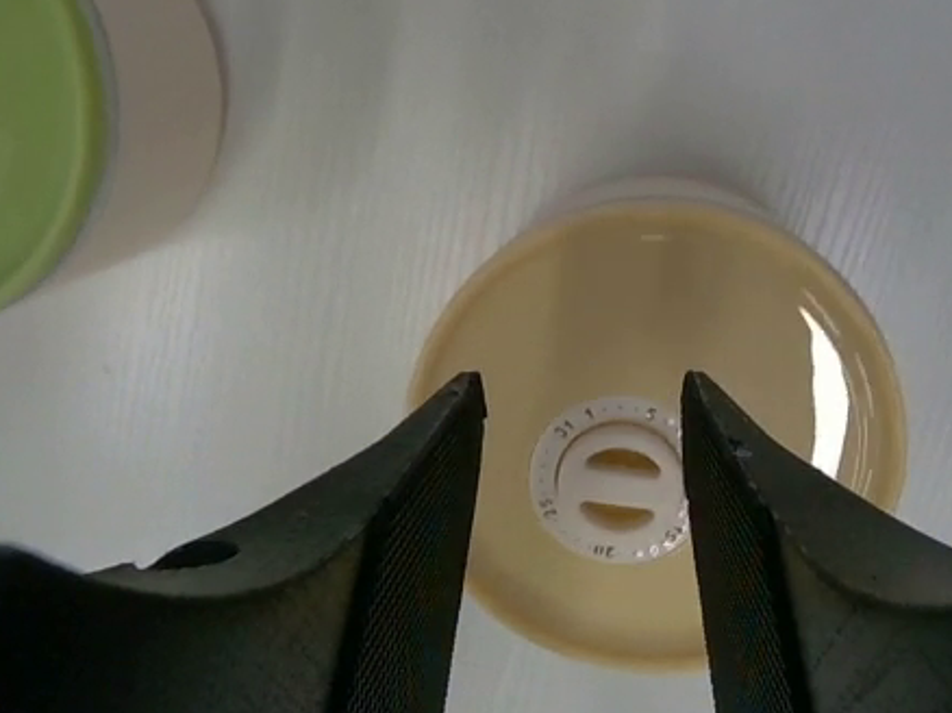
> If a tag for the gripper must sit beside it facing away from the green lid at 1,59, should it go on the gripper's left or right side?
right
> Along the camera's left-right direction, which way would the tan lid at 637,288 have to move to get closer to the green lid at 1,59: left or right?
left
